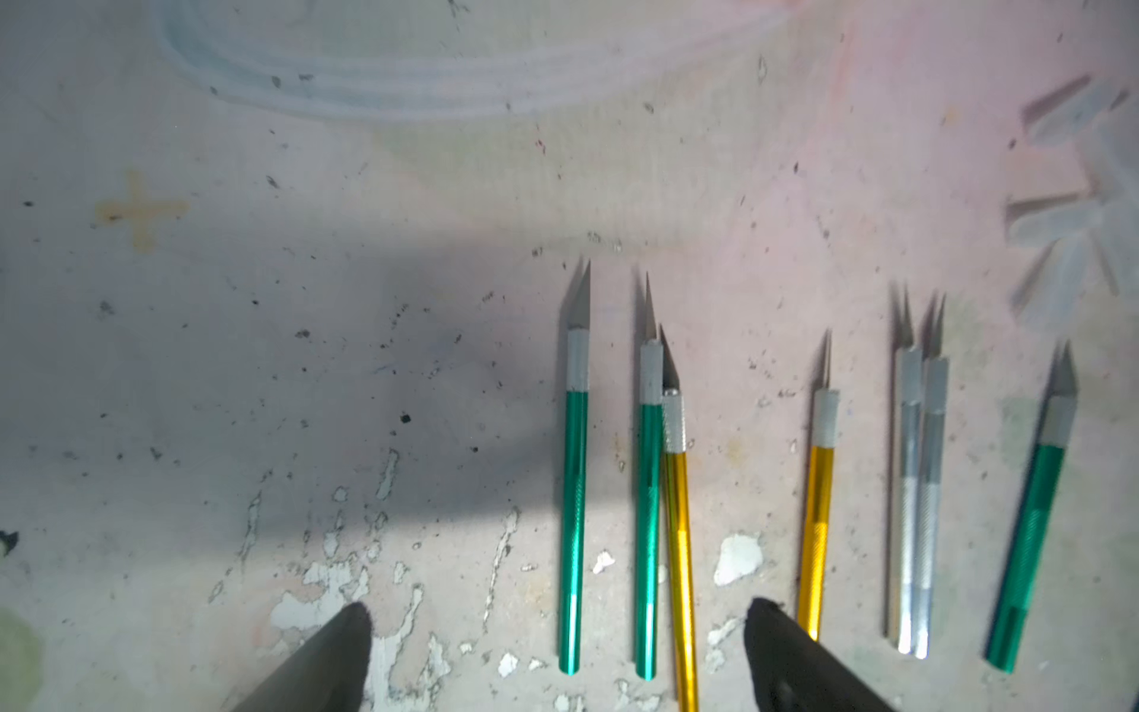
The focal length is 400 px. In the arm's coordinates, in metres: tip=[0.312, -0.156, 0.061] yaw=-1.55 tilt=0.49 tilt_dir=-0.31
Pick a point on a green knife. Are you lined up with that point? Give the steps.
Green knife: pixel (574, 493)
Spot straight below the gripper: (535, 531)
Offset right in the image ≈ 0.013 m
Offset up in the image ≈ 0.013 m
Image right, in the arm's axes = (cos(yaw), sin(yaw)) = (cos(-1.55), sin(-1.55)) = (0.021, -1.000)
Image up, in the arm's axes = (-sin(yaw), cos(yaw)) = (1.000, 0.021)
Move = offset right × image right + offset up × image up = 0.013 × (0.021, -1.000) + 0.013 × (1.000, 0.021) = (0.013, -0.013) m
Target = tip + move = (0.312, -0.156) + (0.013, -0.013) = (0.325, -0.169) m
Distance to move = √(0.013² + (-0.013)²) = 0.018 m
Lined up (within 0.02 m)? 0.018 < 0.02, so yes
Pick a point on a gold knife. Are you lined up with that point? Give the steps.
Gold knife: pixel (815, 511)
Spot straight below the gripper: (535, 531)
Offset right in the image ≈ 0.107 m
Offset up in the image ≈ 0.002 m
Image right, in the arm's axes = (cos(yaw), sin(yaw)) = (cos(-1.55), sin(-1.55)) = (0.021, -1.000)
Image up, in the arm's axes = (-sin(yaw), cos(yaw)) = (1.000, 0.021)
Move = offset right × image right + offset up × image up = 0.107 × (0.021, -1.000) + 0.002 × (1.000, 0.021) = (0.004, -0.107) m
Target = tip + move = (0.312, -0.156) + (0.004, -0.107) = (0.316, -0.263) m
Distance to move = √(0.004² + (-0.107)²) = 0.107 m
Lined up (within 0.02 m)? 0.107 ≥ 0.02, so no
